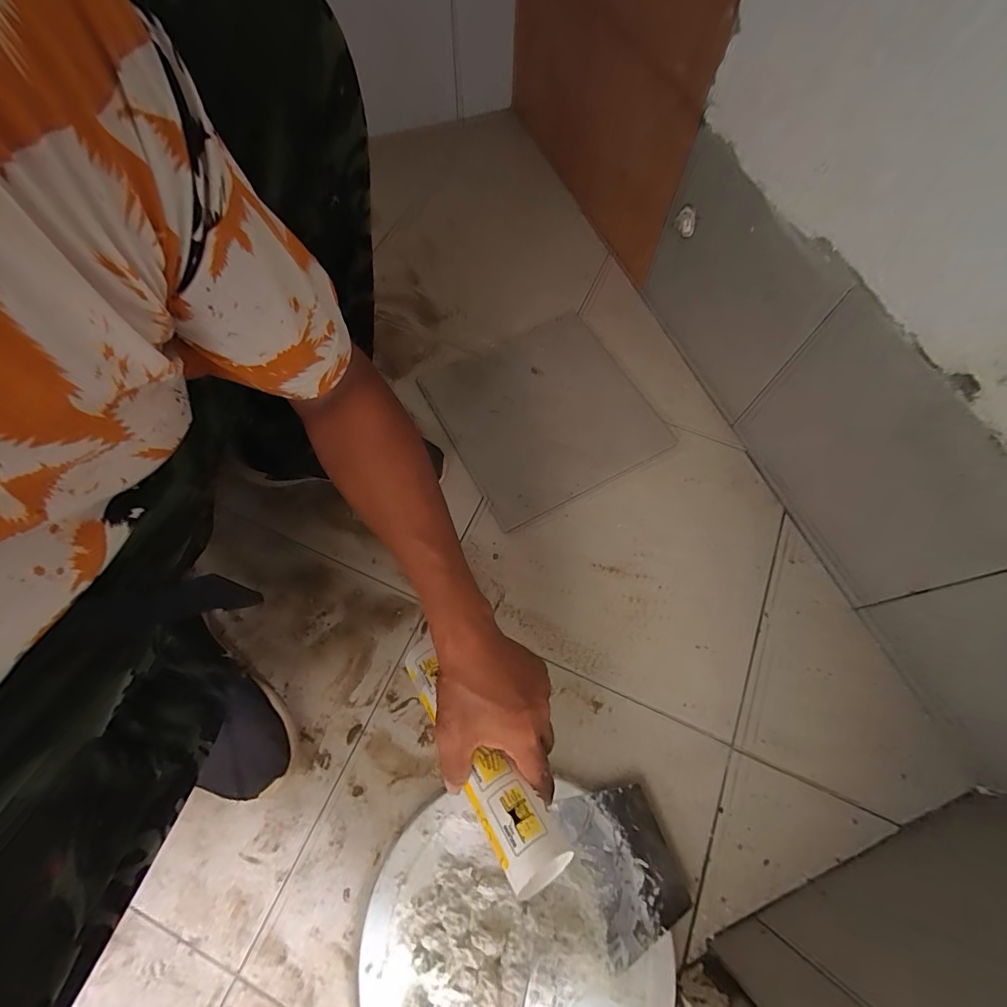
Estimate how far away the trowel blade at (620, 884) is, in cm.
47.3
